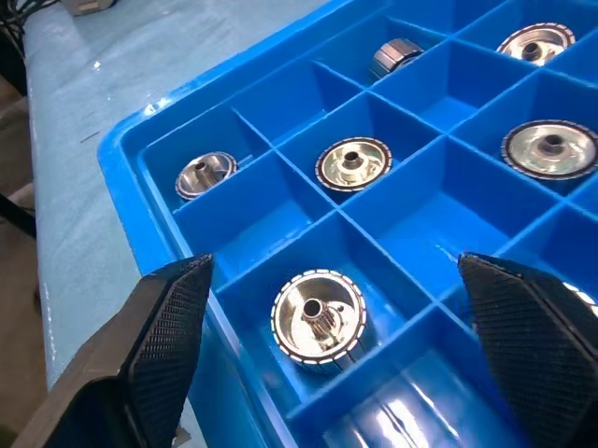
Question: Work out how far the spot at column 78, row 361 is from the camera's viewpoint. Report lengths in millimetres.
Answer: 61

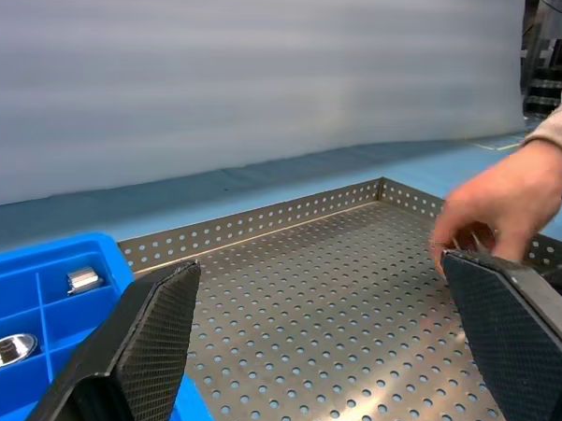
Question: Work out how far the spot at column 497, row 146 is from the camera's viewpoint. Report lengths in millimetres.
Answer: 949

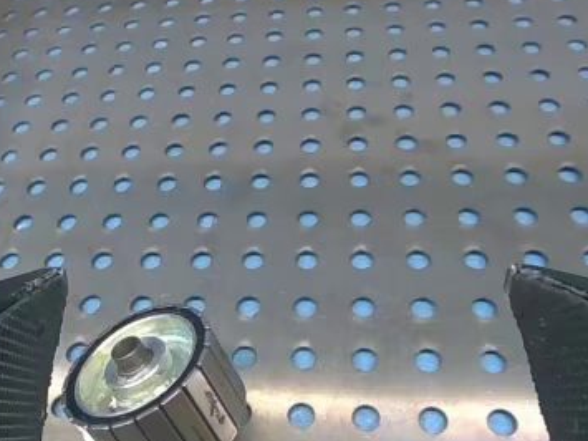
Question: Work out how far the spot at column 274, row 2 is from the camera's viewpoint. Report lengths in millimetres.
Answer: 309

